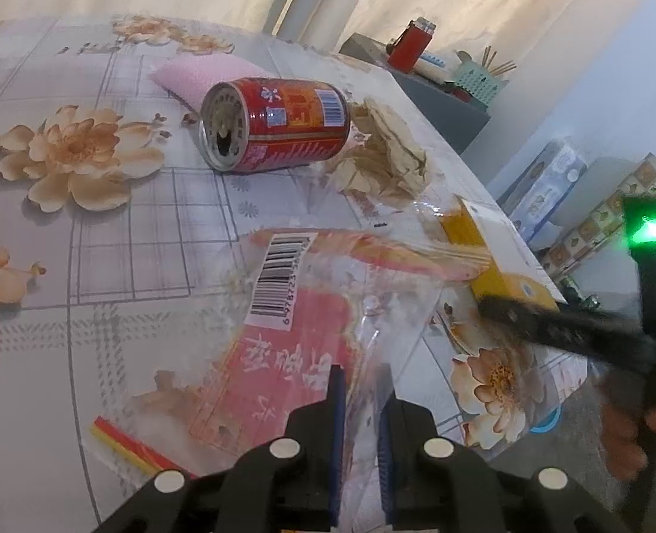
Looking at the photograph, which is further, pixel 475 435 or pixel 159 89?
pixel 159 89

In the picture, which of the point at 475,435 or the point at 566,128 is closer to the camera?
the point at 475,435

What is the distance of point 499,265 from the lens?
0.262 m

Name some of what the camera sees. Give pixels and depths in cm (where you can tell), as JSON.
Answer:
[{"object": "box", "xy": [480, 240]}, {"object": "crumpled brown paper", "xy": [384, 156], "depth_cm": 24.1}, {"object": "red can", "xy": [275, 132], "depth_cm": 21.0}, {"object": "pink pack", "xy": [197, 75], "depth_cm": 25.7}]

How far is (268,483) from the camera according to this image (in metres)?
0.062

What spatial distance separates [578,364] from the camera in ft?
0.975

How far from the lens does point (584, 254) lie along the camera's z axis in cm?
137.3

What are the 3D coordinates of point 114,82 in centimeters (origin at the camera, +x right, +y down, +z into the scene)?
(-18.8, -16.3, 25.4)

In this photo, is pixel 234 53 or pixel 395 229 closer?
pixel 395 229

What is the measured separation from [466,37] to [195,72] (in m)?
1.361

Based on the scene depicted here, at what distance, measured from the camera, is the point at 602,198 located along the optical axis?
1402mm

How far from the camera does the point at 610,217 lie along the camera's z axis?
48.72 inches

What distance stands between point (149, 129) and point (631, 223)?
1.042 ft

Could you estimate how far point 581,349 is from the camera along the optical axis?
161mm

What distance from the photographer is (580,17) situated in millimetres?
925

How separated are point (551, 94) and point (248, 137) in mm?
1397

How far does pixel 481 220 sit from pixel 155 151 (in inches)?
10.47

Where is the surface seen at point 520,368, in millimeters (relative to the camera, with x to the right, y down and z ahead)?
(145, 76, 243)
